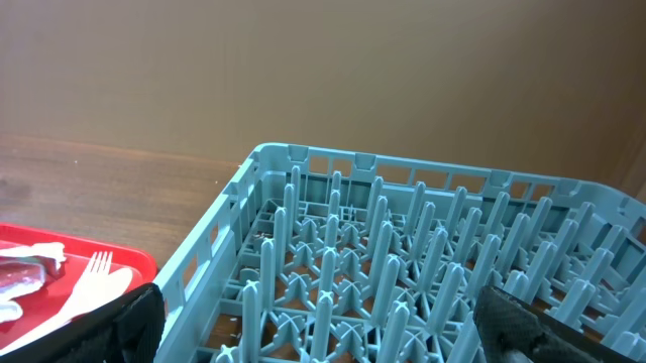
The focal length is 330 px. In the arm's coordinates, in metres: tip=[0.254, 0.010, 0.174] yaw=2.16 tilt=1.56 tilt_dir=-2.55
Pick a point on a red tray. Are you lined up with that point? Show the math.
Red tray: at (41, 304)
Spot straight below the gripper: below the picture
Error right in the picture ≈ -0.240 m
Error up in the picture ≈ 0.150 m
Picture right, in the arm's axes = (cos(yaw), sin(yaw)) = (cos(2.16), sin(2.16)) = (-0.556, 0.831)
Picture up, in the arm's axes = (-sin(yaw), cos(yaw)) = (-0.831, -0.556)
Move = error right × picture right + error up × picture up = -0.240 × (-0.556, 0.831) + 0.150 × (-0.831, -0.556) = (0.009, -0.283) m
Goal = tip + move = (0.254, 0.010) + (0.009, -0.283) = (0.263, -0.273) m
Length of the move = √(0.009² + (-0.283)²) = 0.283 m
Lined up (within 0.02 m)? 0.283 ≥ 0.02, so no
